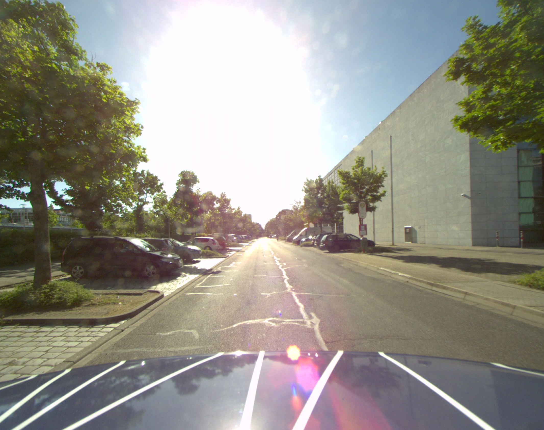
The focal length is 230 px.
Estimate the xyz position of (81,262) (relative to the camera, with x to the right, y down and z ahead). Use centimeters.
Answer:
(-694, 172, 804)

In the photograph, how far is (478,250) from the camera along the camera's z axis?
1570 centimetres

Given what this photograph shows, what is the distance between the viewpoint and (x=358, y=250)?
1683 cm

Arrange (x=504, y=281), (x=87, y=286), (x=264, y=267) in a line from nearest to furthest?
(x=504, y=281), (x=87, y=286), (x=264, y=267)

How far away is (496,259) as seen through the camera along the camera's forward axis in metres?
11.3

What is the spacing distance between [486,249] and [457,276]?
11480mm

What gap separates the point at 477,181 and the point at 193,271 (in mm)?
21114

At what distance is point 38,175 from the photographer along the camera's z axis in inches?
215

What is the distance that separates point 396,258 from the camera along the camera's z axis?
13.1 m

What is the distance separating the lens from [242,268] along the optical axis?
38.0 feet

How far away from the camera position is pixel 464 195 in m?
18.7

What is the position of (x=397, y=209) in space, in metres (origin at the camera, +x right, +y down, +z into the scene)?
(14.50, -0.49, 27.76)

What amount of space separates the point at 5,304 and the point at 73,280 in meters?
4.04

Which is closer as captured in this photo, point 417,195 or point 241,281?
point 241,281

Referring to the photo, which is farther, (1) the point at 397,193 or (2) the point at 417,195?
(1) the point at 397,193

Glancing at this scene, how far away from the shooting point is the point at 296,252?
2036 centimetres

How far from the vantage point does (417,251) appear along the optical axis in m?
16.2

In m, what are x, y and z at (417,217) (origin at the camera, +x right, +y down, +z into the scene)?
(14.67, 0.30, 24.18)

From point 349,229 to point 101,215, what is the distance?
37177mm

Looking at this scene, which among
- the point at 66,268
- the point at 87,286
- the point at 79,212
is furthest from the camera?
the point at 79,212

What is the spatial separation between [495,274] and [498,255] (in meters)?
6.42

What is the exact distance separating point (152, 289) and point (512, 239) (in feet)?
79.7

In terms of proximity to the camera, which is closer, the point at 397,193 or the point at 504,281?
the point at 504,281
